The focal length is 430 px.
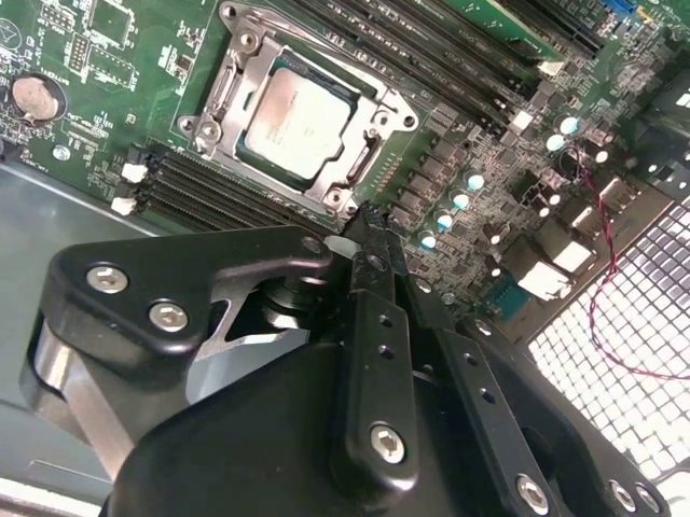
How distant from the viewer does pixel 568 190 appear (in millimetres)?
224

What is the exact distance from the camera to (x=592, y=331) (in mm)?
195

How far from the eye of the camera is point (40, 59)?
0.196 metres

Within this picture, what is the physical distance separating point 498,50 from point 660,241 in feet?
0.369

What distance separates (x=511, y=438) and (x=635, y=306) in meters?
0.152

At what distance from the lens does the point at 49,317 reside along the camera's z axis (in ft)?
0.223

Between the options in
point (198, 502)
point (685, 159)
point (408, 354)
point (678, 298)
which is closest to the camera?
point (198, 502)

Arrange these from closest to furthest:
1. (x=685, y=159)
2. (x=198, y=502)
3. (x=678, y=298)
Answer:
(x=198, y=502)
(x=678, y=298)
(x=685, y=159)

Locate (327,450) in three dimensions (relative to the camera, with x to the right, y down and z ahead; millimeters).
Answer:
(-2, 30, 65)

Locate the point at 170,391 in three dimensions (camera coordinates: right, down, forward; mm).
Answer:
(-28, 22, 69)

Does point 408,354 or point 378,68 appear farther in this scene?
point 378,68

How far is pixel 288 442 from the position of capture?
0.064m

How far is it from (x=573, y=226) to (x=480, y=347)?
0.147 m

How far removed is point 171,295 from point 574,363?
0.643 ft

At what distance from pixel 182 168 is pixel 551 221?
0.646 feet

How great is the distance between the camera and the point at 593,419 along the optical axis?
18.1 centimetres

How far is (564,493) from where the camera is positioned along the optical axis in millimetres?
82

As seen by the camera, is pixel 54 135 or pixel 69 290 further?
pixel 54 135

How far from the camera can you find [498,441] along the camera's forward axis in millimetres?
71

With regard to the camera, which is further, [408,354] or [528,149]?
[528,149]

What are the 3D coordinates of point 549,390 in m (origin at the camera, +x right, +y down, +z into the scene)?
(0.048, 0.031, 0.099)

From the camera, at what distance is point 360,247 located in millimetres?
130

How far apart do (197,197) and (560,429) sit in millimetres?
198
